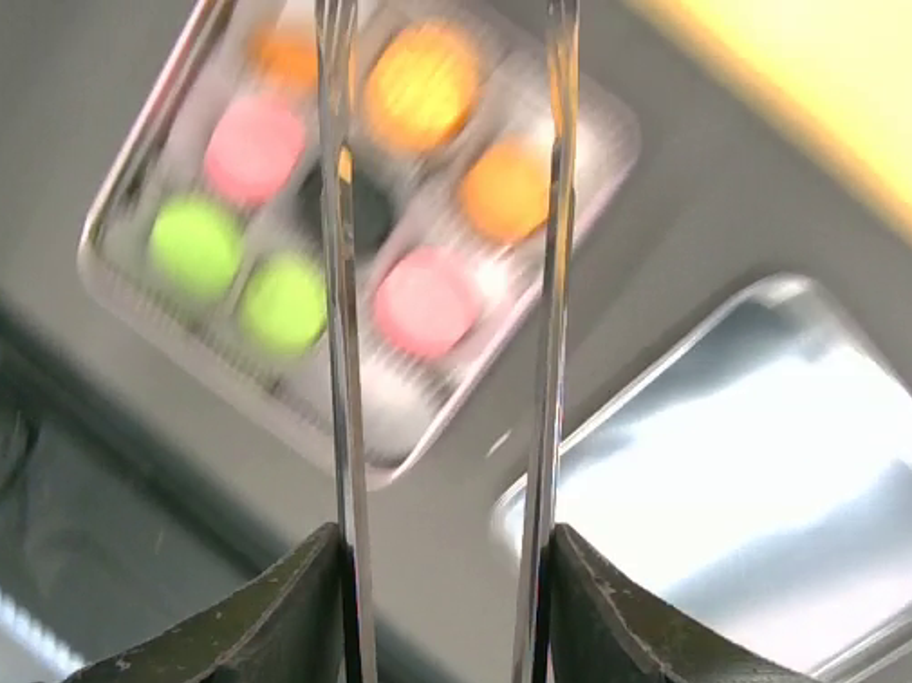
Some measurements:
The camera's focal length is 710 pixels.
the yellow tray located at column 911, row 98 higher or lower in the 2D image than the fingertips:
higher
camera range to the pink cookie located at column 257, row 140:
32 cm
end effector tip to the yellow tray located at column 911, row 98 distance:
30 cm
